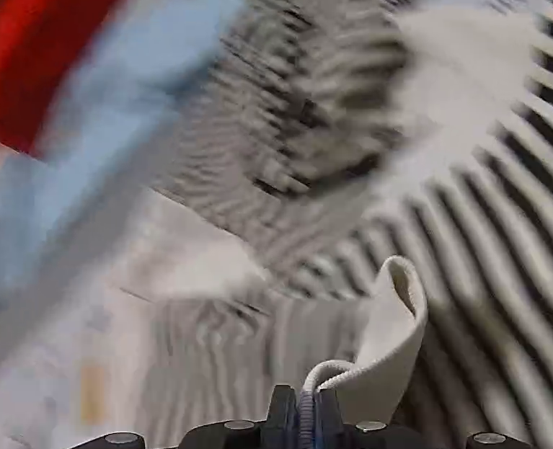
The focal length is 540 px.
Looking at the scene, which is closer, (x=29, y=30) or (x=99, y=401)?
(x=99, y=401)

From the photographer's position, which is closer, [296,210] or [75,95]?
[296,210]

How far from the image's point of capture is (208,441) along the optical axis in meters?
0.088

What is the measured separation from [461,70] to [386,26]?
6.2 cm

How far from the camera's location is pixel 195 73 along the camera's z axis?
1.978 feet

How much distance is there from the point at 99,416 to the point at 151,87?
1.250 feet

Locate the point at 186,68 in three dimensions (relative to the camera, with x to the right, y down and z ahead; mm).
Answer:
(-104, -180, 598)

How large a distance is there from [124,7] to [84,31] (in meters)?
0.069

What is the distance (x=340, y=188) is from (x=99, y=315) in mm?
313

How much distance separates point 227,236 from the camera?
39.2 centimetres

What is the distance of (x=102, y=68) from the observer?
2.169ft

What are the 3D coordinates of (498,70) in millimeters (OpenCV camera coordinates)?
(114, -83, 257)

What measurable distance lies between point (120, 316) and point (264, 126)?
8.94 inches

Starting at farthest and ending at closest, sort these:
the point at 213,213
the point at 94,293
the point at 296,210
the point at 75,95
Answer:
the point at 75,95
the point at 94,293
the point at 213,213
the point at 296,210

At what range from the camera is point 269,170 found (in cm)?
35.4

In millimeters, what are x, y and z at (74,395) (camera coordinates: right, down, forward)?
(-200, 163, 485)

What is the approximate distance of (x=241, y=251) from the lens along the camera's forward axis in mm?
372

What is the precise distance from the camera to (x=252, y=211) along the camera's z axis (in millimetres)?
371

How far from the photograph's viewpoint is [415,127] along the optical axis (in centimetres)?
30.8

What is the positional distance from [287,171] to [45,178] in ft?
1.933

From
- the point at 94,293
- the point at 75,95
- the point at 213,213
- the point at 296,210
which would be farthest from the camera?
the point at 75,95

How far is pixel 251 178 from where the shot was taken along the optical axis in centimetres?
37.4
